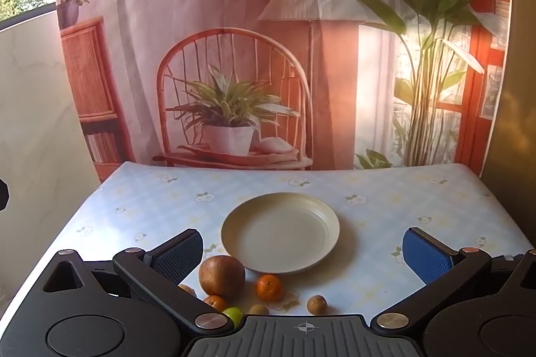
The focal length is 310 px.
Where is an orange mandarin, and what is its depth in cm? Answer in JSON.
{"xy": [269, 288], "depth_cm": 38.6}
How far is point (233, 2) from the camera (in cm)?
61.9
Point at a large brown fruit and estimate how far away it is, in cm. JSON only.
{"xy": [222, 277], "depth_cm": 37.7}
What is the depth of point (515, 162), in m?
0.707
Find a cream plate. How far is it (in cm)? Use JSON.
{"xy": [281, 237], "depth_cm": 50.9}
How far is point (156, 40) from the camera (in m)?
0.667
